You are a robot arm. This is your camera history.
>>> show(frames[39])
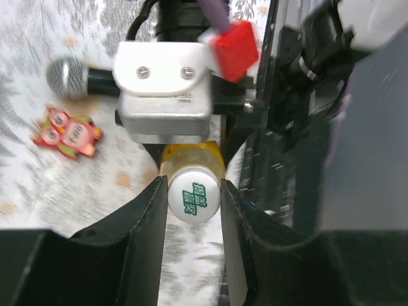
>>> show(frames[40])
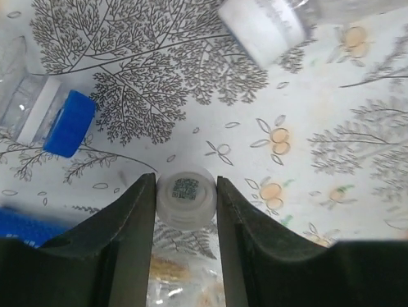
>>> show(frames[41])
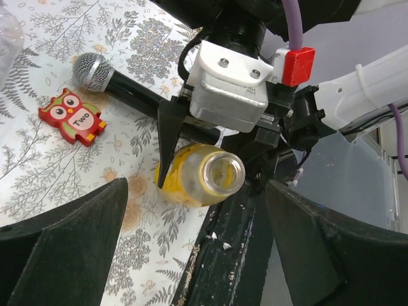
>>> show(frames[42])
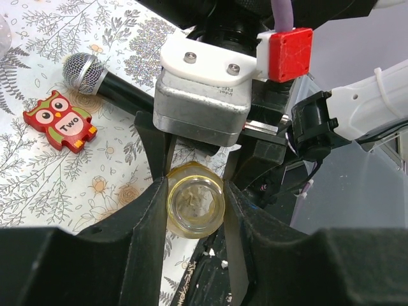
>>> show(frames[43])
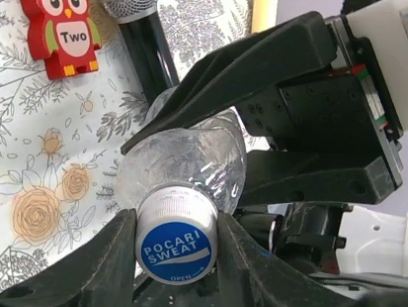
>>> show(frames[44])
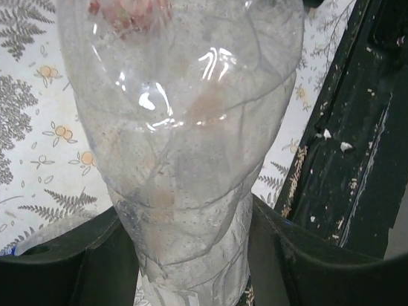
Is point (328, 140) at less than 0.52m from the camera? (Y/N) Y.
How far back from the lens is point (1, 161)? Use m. 0.269
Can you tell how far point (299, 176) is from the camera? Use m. 0.331
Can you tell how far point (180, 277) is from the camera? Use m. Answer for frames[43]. 0.135
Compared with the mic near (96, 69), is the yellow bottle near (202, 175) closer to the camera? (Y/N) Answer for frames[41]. Y.
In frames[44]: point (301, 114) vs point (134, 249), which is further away point (301, 114)
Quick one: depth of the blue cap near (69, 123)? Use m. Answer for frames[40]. 0.131
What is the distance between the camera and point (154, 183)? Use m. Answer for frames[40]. 0.146
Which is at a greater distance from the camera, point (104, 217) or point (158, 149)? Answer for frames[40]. point (158, 149)
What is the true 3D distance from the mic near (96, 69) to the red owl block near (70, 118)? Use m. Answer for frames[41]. 0.070
